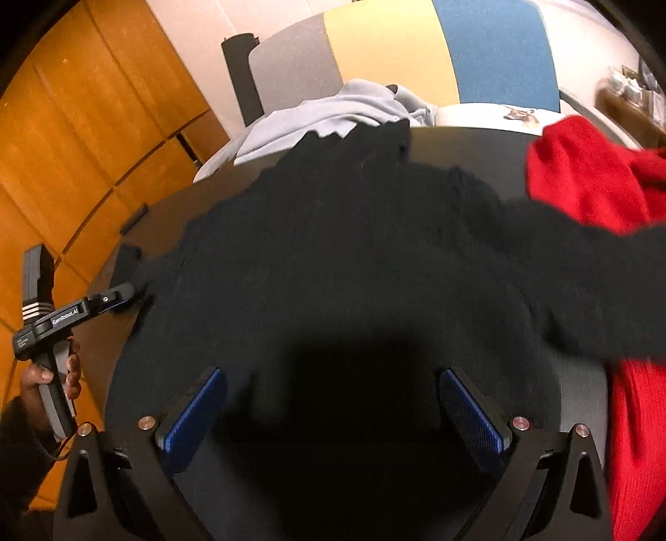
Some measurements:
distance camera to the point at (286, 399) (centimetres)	13.7
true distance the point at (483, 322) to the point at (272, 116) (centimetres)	96.7
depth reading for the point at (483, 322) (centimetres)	12.0
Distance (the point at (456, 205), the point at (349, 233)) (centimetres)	9.0
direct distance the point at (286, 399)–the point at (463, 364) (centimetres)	9.7
